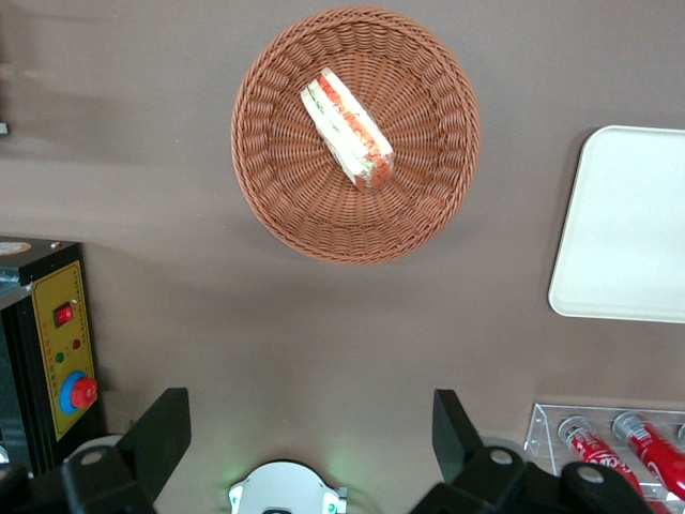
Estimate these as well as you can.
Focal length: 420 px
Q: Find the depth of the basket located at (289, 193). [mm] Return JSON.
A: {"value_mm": 548}
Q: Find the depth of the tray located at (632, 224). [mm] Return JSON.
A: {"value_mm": 571}
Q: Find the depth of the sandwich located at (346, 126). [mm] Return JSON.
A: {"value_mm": 441}
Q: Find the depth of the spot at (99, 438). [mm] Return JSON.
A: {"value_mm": 659}
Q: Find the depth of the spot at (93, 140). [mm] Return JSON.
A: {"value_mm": 544}
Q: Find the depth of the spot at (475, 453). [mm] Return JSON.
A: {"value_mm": 110}
